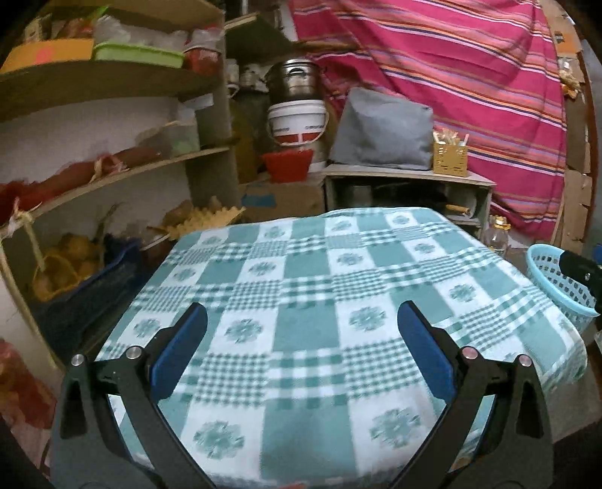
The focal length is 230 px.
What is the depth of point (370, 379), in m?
0.195
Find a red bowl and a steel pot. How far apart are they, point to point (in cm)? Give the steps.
Red bowl: at (289, 165), depth ≈ 90.6 cm
Steel pot: at (291, 80), depth ≈ 91.0 cm
Gap in the image plane ≈ 45.0 cm
Depth gap = 91.0 − 90.6 = 0.4 cm
Total distance = √(gap in the image plane² + depth gap²) = √(45.0² + 0.4²) = 45.0 cm
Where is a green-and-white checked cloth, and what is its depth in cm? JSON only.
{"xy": [301, 382], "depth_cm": 20.2}
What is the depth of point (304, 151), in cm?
90.6
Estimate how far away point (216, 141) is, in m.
0.824
